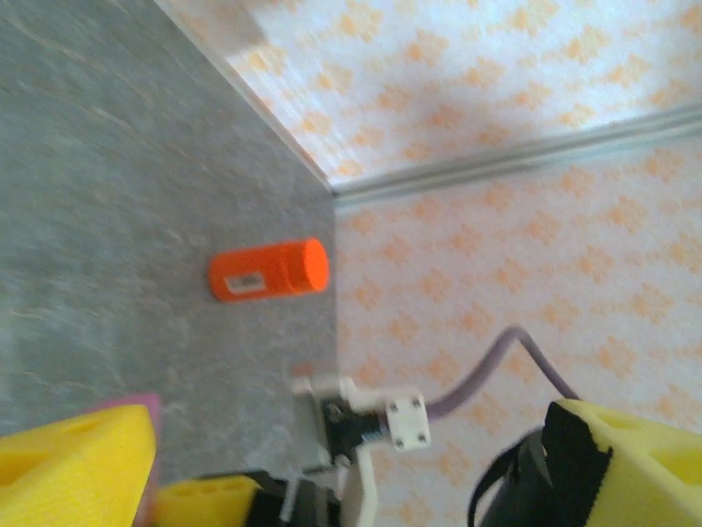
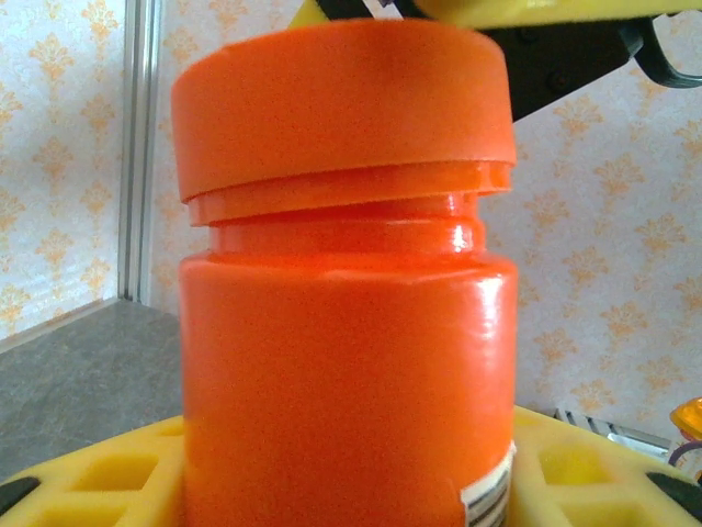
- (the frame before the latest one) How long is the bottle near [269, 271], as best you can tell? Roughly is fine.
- 12 cm
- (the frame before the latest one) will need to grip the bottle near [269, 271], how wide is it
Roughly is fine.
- 5 cm
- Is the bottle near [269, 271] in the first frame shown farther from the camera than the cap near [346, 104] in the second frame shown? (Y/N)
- Y
